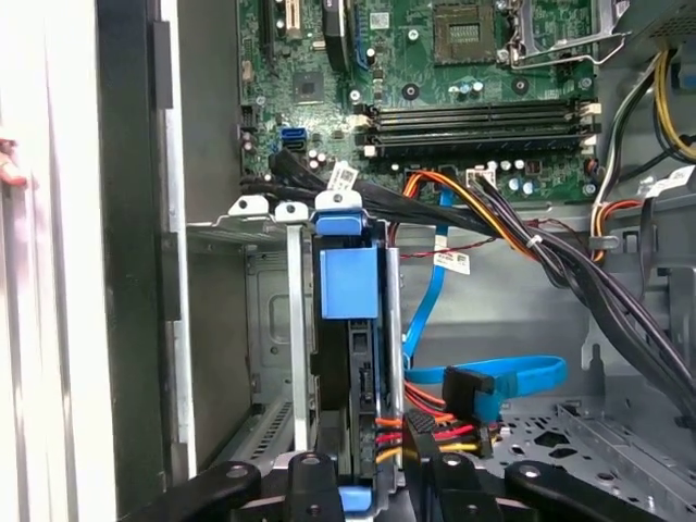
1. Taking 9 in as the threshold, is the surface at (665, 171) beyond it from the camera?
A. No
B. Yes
B
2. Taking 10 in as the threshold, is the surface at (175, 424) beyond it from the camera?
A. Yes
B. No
B
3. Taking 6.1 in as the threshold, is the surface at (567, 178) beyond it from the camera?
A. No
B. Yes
B
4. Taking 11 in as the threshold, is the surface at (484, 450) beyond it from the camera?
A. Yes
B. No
B
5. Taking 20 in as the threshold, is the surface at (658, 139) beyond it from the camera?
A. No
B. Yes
A
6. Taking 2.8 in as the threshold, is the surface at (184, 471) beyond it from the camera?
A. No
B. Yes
B
